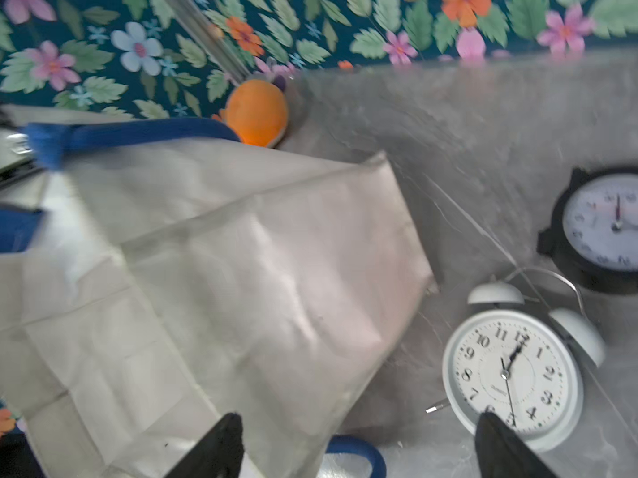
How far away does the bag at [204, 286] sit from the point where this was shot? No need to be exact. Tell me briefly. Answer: Estimated at 6 inches.
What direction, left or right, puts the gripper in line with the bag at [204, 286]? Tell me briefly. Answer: Left, I think.
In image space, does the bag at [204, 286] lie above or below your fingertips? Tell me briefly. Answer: In the shot, the bag at [204, 286] is above the fingertips.
